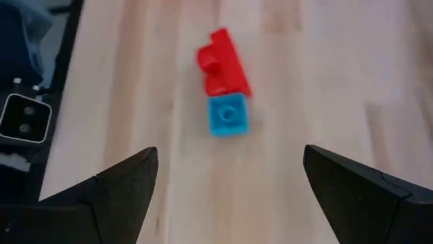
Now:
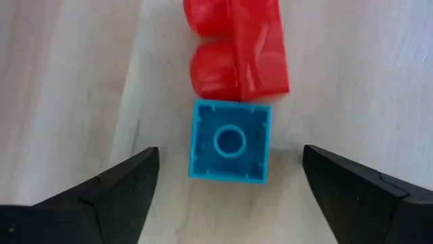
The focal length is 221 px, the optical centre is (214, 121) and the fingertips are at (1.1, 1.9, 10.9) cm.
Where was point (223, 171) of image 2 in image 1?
[226, 127]
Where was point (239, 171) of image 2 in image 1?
[234, 126]
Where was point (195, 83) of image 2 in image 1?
[207, 91]
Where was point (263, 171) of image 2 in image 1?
[246, 124]
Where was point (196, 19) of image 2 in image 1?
[203, 64]
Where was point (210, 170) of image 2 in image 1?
[220, 127]
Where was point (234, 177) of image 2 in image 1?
[232, 128]
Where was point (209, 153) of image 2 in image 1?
[219, 121]
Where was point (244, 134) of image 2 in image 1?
[234, 108]
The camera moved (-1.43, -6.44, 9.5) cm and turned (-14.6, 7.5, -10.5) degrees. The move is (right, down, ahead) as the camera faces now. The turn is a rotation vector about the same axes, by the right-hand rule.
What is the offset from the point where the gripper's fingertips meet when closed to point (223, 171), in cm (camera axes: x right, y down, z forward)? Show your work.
Same point in image 1: (226, 127)
Lens distortion: small
Without the rotation = (226, 127) rotated by (14.6, -7.5, 10.5) degrees = (201, 69)
Shift in y = 69 − 171 = -102 px
Pixels from centre = 69 − 121 = -52 px
Depth = (focal length × move down − pixels from centre × move ahead) / shift = (221 × (-6.44) − (-52) × 9.5) / (-102) = (-1423.24 − (-494)) / (-102) = -929.24 / (-102) = 9.1 cm
Right of the camera = (x − centre x) × depth / focal length = (223 − 214) × 9.1 / 221 = 0.4 cm
Down from the camera = (y − centre y) × depth / focal length = (171 − 121) × 9.1 / 221 = 2.1 cm
From the fingertips = (right, down, depth) − fingertips = (0.4, 2.1, 9.1) − (1.1, 1.9, 10.9) = (-0.7, 0.2, -1.8) cm
Between the fingers? yes
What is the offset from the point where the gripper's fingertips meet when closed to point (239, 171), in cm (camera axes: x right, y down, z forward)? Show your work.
Same point in image 1: (234, 126)
Lens distortion: small
Without the rotation = (234, 126) rotated by (14.6, -7.5, 10.5) degrees = (209, 70)
Shift in y = 70 − 171 = -101 px
Pixels from centre = 70 − 121 = -51 px
Depth = (focal length × move down − pixels from centre × move ahead) / shift = (221 × (-6.44) − (-51) × 9.5) / (-101) = (-1423.24 − (-484.5)) / (-101) = -938.74 / (-101) = 9.3 cm
Right of the camera = (x − centre x) × depth / focal length = (239 − 214) × 9.3 / 221 = 1.1 cm
Down from the camera = (y − centre y) × depth / focal length = (171 − 121) × 9.3 / 221 = 2.1 cm
From the fingertips = (right, down, depth) − fingertips = (1.1, 2.1, 9.3) − (1.1, 1.9, 10.9) = (0.0, 0.2, -1.6) cm
Between the fingers? yes
